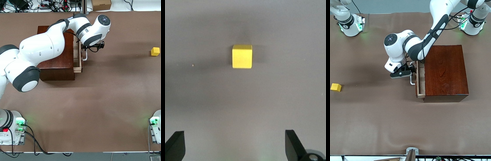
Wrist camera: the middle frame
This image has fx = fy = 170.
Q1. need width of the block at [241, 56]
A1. I'd put it at 2.0 inches.

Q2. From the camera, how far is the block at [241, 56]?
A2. Close to 16.7 inches.

